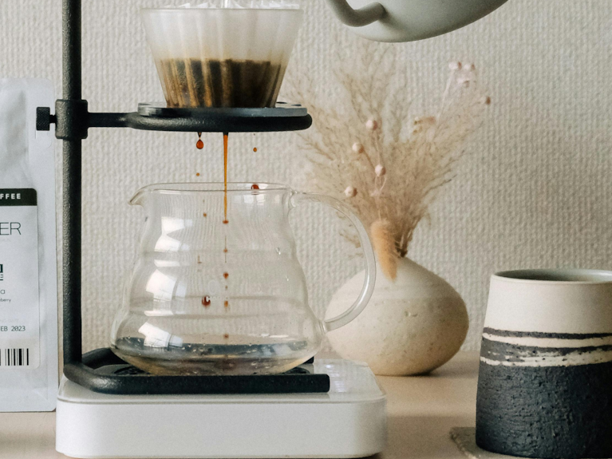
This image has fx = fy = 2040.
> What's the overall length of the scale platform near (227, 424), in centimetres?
~15.7 cm
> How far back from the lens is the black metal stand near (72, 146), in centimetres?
~105.0 cm
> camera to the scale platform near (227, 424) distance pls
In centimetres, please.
~97.4 cm
